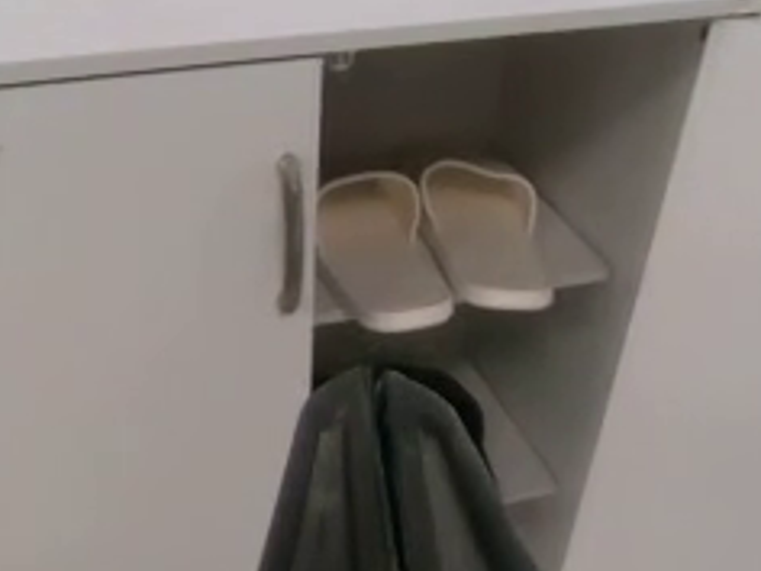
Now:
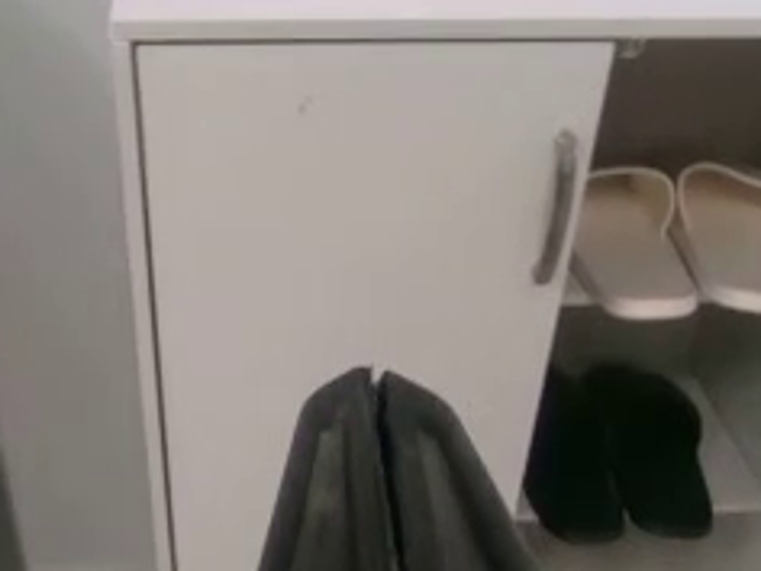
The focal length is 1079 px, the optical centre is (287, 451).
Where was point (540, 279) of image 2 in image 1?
[285, 307]
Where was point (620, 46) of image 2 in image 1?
[329, 61]
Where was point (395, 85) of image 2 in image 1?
[92, 125]
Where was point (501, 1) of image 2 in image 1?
[195, 24]
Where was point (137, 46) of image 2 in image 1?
out of view
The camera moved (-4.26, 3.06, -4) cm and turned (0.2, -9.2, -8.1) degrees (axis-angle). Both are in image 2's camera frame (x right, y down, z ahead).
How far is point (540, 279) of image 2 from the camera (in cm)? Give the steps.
In image 1: (285, 307)
Lens distortion: small
Without the rotation = (285, 307) rotated by (-0.2, 9.2, 8.1) degrees = (480, 322)
Shift in x = 480 − 540 = -60 px
Pixels from centre = 480 − 287 = 193 px
Depth = (focal length × move right − pixels from centre × move ahead) ÷ shift = (1079 × (-4.26) − 193 × (-4)) ÷ (-60) = (-4596.54 − (-772)) ÷ (-60) = -3824.54 ÷ (-60) = 63.7 cm
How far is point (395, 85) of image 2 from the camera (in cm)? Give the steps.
In image 1: (92, 125)
Lens distortion: small
Without the rotation = (92, 125) rotated by (-0.2, 9.2, 8.1) degrees = (314, 121)
Shift in x = 314 − 395 = -81 px
Pixels from centre = 314 − 287 = 27 px
Depth = (focal length × move right − pixels from centre × move ahead) ÷ shift = (1079 × (-4.26) − 27 × (-4)) ÷ (-81) = (-4596.54 − (-108)) ÷ (-81) = -4488.54 ÷ (-81) = 55.4 cm
